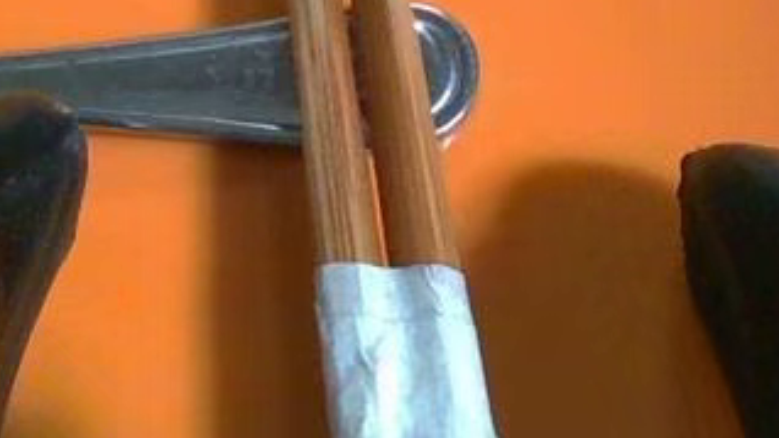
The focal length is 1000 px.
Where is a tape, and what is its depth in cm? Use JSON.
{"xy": [410, 395], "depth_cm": 8.1}
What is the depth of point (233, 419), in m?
0.100
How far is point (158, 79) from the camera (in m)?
0.119
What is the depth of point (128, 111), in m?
0.117
